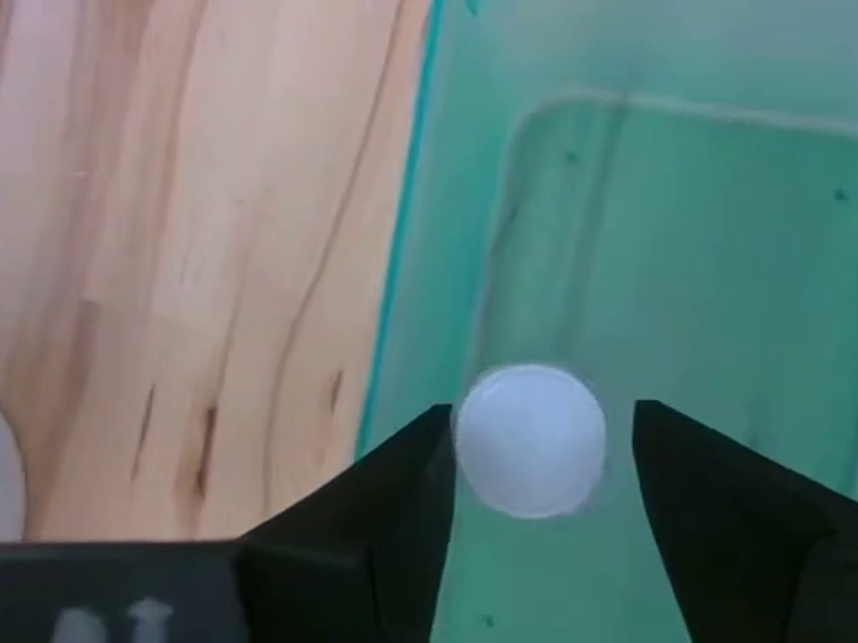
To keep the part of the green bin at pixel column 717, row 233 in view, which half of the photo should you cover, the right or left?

Left

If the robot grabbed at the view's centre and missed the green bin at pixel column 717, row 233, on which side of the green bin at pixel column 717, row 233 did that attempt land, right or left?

Left

